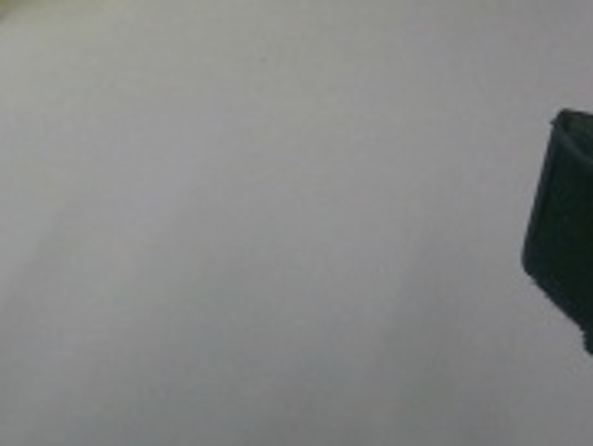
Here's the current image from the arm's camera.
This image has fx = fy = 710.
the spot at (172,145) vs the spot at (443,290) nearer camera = spot at (443,290)
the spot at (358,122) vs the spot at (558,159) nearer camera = spot at (558,159)
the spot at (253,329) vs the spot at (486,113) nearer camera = spot at (253,329)
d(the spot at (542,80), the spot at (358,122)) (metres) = 0.047
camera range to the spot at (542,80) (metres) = 0.192
